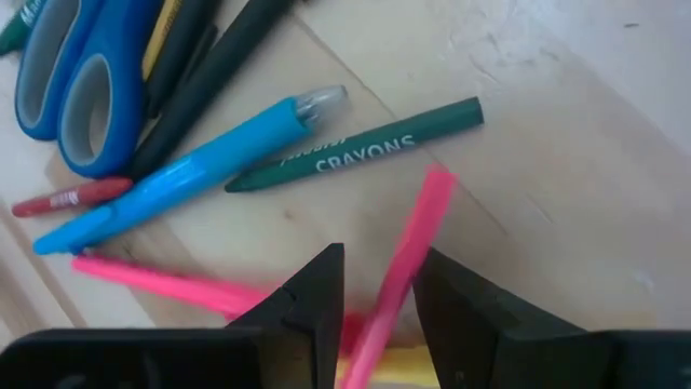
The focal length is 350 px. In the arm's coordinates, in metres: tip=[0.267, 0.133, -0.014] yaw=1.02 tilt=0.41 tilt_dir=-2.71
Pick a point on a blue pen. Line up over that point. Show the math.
Blue pen: pixel (185, 162)
Where the gripper would land: (383, 253)
Error right in the image ~ -0.069 m
Error up in the image ~ 0.028 m
Image right, in the arm's axes = (cos(yaw), sin(yaw)) = (cos(1.02), sin(1.02)) = (0.523, 0.852)
Image up, in the arm's axes = (-sin(yaw), cos(yaw)) = (-0.852, 0.523)
Move = error right * image right + error up * image up = -0.069 * (0.523, 0.852) + 0.028 * (-0.852, 0.523) = (-0.060, -0.044) m
Goal = tip + move = (0.267, 0.133) + (-0.060, -0.044) = (0.207, 0.089) m
Distance to move = sqrt((-0.060)**2 + (-0.044)**2) = 0.074 m
Lined up before moving (within 0.02 m)? 0.074 >= 0.02, so no
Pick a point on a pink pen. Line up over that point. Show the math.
Pink pen: pixel (416, 233)
Where the gripper would land: (383, 253)
Error right in the image ~ 0.011 m
Error up in the image ~ 0.009 m
Image right, in the arm's axes = (cos(yaw), sin(yaw)) = (cos(1.02), sin(1.02)) = (0.523, 0.852)
Image up, in the arm's axes = (-sin(yaw), cos(yaw)) = (-0.852, 0.523)
Move = error right * image right + error up * image up = 0.011 * (0.523, 0.852) + 0.009 * (-0.852, 0.523) = (-0.002, 0.014) m
Goal = tip + move = (0.267, 0.133) + (-0.002, 0.014) = (0.265, 0.147) m
Distance to move = sqrt((-0.002)**2 + 0.014**2) = 0.014 m
Lined up before moving (within 0.02 m)? 0.014 < 0.02, so yes
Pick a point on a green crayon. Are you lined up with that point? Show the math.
Green crayon: pixel (356, 146)
Where the gripper would land: (383, 253)
Error right in the image ~ -0.008 m
Error up in the image ~ 0.034 m
Image right, in the arm's axes = (cos(yaw), sin(yaw)) = (cos(1.02), sin(1.02)) = (0.523, 0.852)
Image up, in the arm's axes = (-sin(yaw), cos(yaw)) = (-0.852, 0.523)
Move = error right * image right + error up * image up = -0.008 * (0.523, 0.852) + 0.034 * (-0.852, 0.523) = (-0.033, 0.011) m
Goal = tip + move = (0.267, 0.133) + (-0.033, 0.011) = (0.234, 0.144) m
Distance to move = sqrt((-0.033)**2 + 0.011**2) = 0.035 m
Lined up (within 0.02 m)? 0.035 >= 0.02, so no
